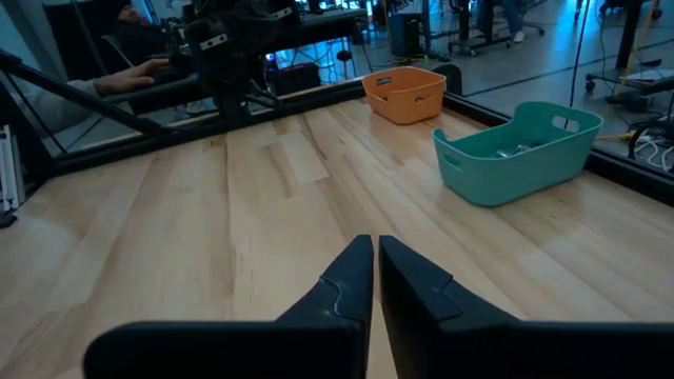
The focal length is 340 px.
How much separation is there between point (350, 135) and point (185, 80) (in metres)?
0.597

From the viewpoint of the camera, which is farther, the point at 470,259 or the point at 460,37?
the point at 460,37

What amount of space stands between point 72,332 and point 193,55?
0.374m

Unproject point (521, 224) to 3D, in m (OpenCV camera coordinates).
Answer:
(0.166, 0.030, 0.309)

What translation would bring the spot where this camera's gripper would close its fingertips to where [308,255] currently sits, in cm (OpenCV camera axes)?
(-4.0, 4.1, 21.4)

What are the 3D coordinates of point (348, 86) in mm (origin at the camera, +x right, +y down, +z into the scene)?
(20, -237, 771)

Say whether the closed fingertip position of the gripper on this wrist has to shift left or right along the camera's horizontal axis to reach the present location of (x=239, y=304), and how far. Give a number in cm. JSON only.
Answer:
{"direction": "left", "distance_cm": 9.4}

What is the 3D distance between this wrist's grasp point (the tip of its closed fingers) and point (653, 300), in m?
0.235

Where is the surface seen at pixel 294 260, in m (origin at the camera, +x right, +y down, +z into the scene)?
(-0.042, 0.064, 0.320)

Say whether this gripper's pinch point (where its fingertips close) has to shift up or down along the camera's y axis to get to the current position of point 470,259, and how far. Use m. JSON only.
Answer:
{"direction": "down", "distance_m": 0.038}

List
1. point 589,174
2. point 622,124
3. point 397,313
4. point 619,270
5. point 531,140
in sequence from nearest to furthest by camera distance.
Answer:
point 397,313 → point 619,270 → point 589,174 → point 531,140 → point 622,124

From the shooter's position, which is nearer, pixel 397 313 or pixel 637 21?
pixel 397 313

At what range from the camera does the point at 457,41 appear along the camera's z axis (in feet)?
15.453

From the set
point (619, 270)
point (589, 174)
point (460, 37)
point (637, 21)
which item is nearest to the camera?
point (619, 270)

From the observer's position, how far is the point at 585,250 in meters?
0.271

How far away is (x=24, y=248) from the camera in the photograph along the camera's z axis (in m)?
0.425

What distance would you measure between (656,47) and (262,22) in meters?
3.720

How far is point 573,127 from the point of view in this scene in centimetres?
36.4

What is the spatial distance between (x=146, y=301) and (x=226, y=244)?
0.089 meters

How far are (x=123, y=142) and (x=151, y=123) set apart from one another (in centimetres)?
7.9

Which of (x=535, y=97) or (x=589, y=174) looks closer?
(x=589, y=174)

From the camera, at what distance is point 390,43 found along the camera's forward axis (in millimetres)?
4885

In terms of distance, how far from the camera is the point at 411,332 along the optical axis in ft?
0.227

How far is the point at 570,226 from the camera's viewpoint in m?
0.295

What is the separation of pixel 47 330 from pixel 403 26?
16.314 feet

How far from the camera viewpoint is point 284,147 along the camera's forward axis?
1.849ft

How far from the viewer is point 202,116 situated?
0.753m
